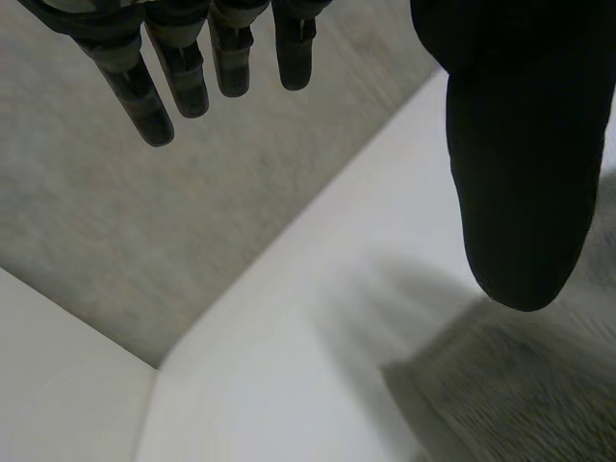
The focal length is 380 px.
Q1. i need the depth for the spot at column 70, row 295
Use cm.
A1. roughly 55.7 centimeters

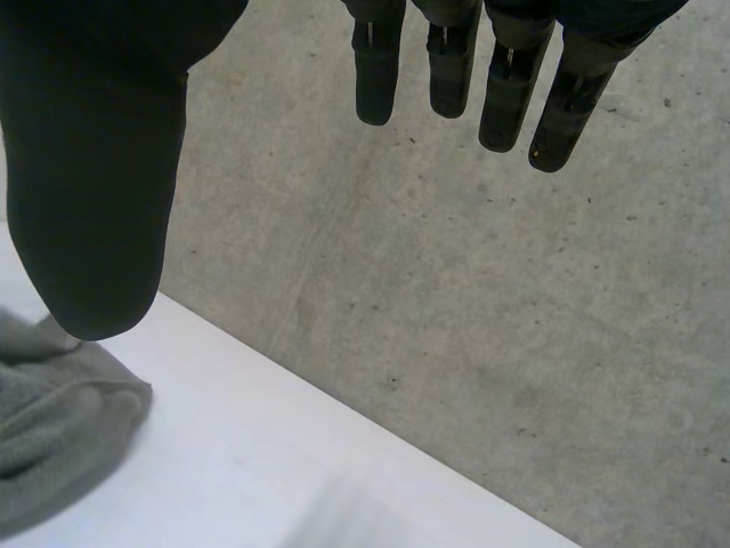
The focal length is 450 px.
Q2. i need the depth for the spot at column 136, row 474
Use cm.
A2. roughly 44.1 centimeters

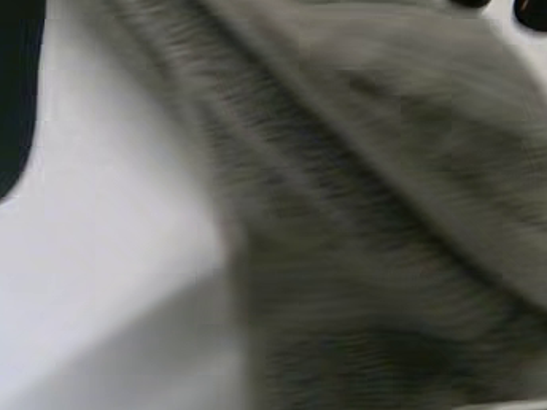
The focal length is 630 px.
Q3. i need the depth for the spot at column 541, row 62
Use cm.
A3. roughly 49.7 centimeters

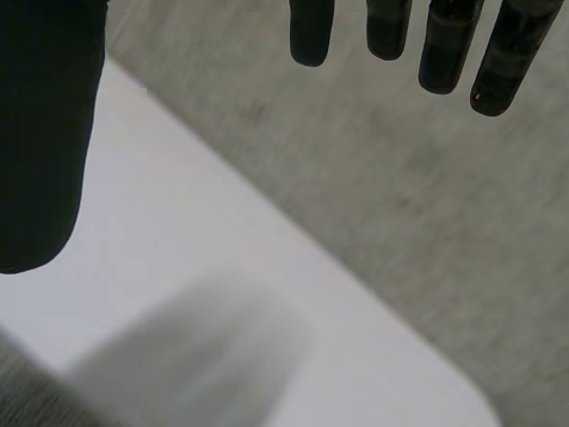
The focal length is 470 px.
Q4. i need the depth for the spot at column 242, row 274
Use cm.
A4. roughly 44.7 centimeters

